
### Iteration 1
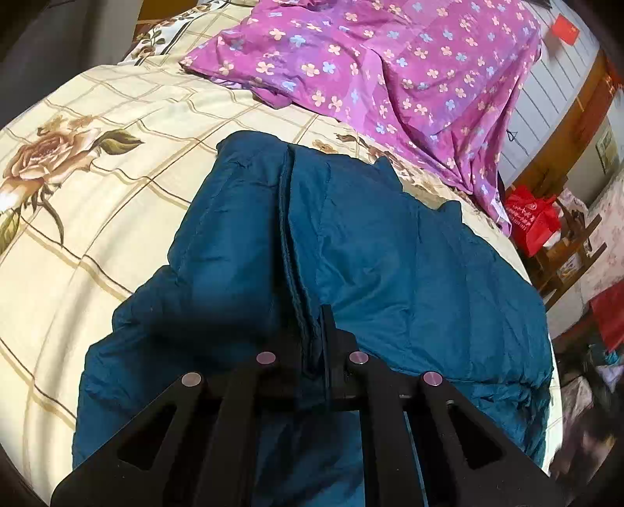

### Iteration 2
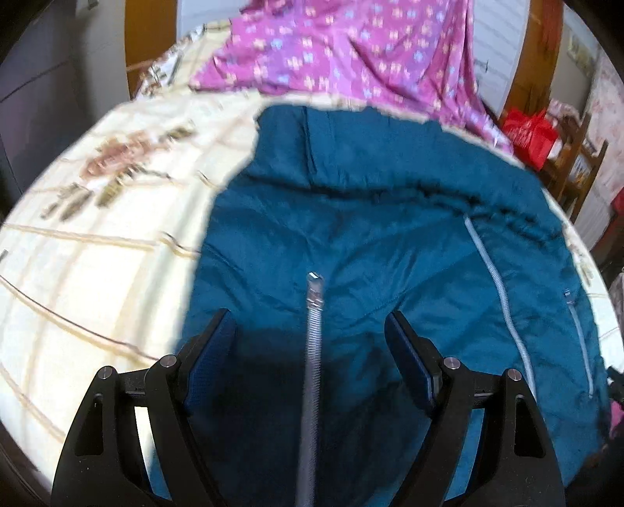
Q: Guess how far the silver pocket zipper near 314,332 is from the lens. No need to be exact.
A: 15 cm
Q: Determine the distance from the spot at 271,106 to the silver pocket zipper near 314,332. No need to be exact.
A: 30 cm
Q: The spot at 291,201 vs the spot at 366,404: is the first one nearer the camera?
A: no
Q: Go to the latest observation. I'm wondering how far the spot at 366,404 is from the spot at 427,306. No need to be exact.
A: 9 cm
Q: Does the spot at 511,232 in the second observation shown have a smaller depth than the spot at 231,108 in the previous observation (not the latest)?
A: yes
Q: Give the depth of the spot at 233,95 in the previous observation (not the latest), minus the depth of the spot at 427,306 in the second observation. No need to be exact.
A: 20 cm
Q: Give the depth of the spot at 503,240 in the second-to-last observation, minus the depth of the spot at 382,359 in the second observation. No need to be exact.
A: 47 cm
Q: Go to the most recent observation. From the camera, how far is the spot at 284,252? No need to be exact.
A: 18 cm
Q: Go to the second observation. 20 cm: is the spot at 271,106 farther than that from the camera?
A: yes
